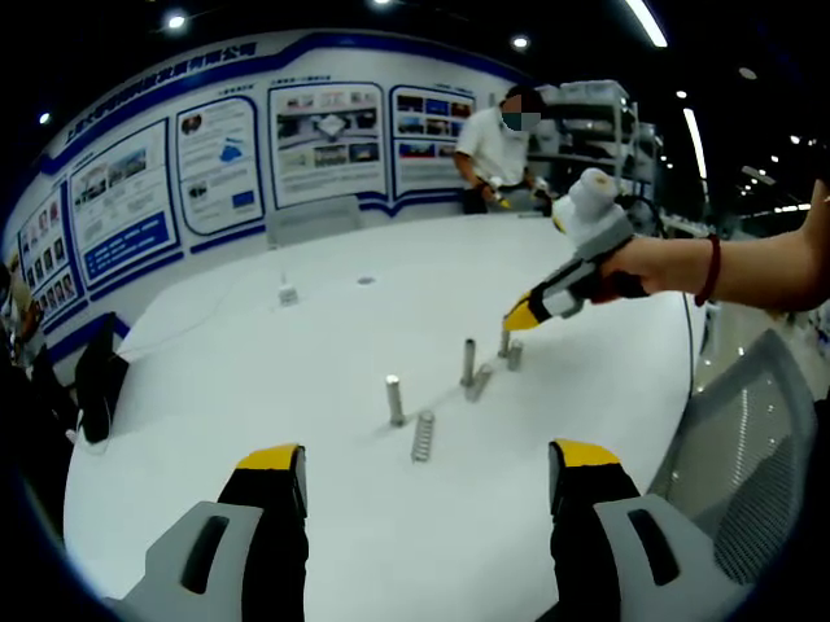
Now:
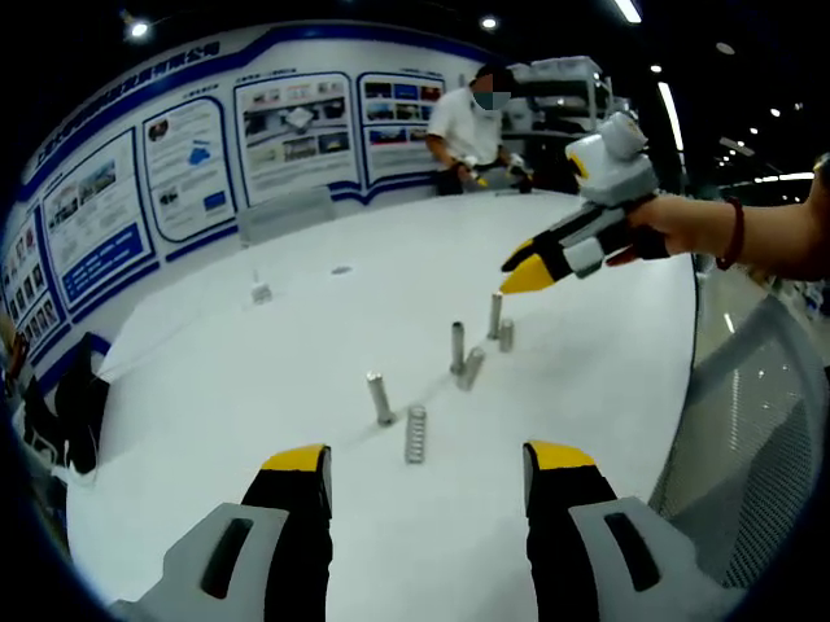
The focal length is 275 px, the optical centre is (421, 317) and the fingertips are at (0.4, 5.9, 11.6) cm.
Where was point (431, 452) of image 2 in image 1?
[436, 453]
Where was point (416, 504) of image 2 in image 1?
[419, 499]
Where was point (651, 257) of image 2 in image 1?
[633, 296]
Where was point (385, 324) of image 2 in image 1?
[404, 335]
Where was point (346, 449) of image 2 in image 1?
[357, 445]
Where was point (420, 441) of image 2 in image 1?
[427, 442]
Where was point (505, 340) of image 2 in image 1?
[512, 359]
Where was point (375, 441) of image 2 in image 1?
[386, 440]
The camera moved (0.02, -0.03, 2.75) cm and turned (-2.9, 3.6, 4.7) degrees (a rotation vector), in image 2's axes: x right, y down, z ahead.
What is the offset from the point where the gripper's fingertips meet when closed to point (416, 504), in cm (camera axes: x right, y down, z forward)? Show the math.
Same point in image 1: (419, 499)
Lens distortion: too large to triangulate
Depth ≈ 16.7 cm
Right of the camera ≈ -0.4 cm
Down from the camera ≈ 13.7 cm
Offset = (right, down, depth) − fingertips = (-0.4, 13.7, 16.7) − (0.4, 5.9, 11.6) = (-0.8, 7.8, 5.1) cm
Is that point where the fingertips would close? no
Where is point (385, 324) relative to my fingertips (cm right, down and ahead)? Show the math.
Same point in image 1: (404, 335)
Lens distortion: small
Corrected for the turn = (404, 335) rotated by (2.9, -3.6, -4.7) degrees = (388, 323)
Shift in x = 388 − 385 = 3 px, too small to triangulate
Depth ≈ 36.9 cm
Right of the camera = (x − centre x) × depth / focal length = (385 − 421) × 36.9 / 275 = -4.8 cm
Down from the camera = (y − centre y) × depth / focal length = (324 − 317) × 36.9 / 275 = 0.9 cm
Offset = (right, down, depth) − fingertips = (-4.8, 0.9, 36.9) − (0.4, 5.9, 11.6) = (-5.2, -5.0, 25.3) cm
Is that point where the fingertips would close? no
